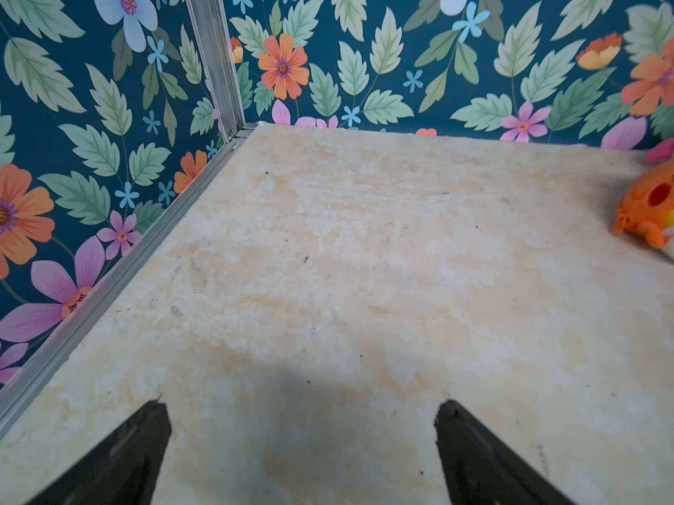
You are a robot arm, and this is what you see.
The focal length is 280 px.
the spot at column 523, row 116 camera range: 424 millimeters
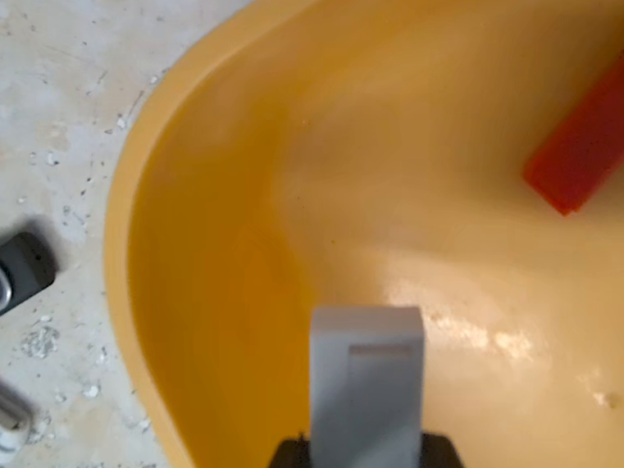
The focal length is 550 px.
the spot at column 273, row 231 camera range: 163 millimeters
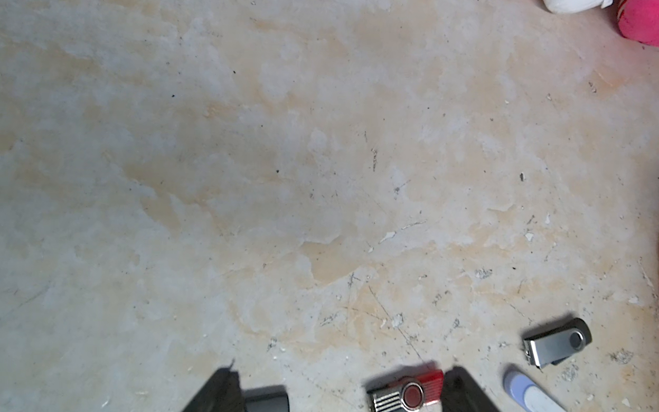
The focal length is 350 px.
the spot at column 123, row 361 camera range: 219 millimeters
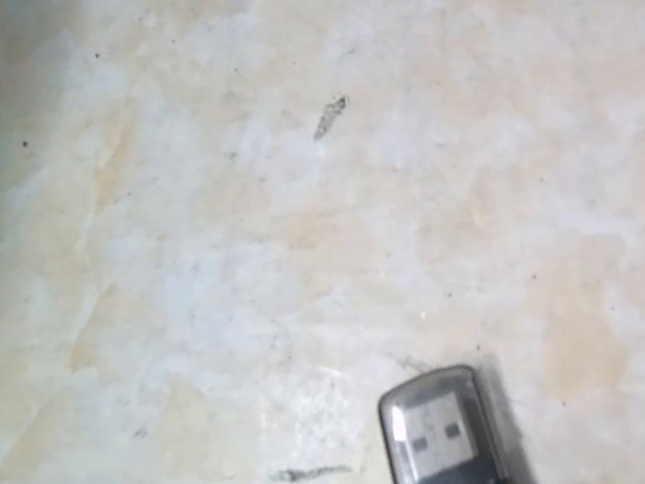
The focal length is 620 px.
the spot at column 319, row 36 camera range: 151 millimeters
